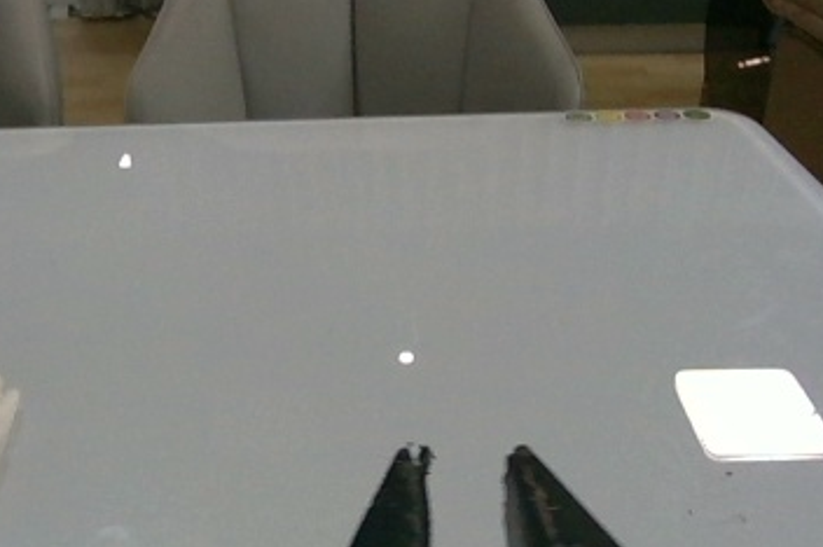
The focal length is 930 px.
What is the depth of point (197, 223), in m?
0.725
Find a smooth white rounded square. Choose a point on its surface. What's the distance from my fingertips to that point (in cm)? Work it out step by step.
Where the fingertips would meet: pixel (422, 468), depth ≈ 10.0 cm
Smooth white rounded square: pixel (751, 414), depth ≈ 50.5 cm
Ahead = object depth - fingertip depth = 50.5 - 10.0 = 40.5 cm
Right of the fingertips ≈ 21.1 cm
Down from the fingertips ≈ 6.2 cm
Straight-line distance = √(ahead² + right² + down²) = √(40.5² + 21.1² + 6.2²) = 46.1 cm
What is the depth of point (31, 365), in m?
0.559
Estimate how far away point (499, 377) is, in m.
0.543
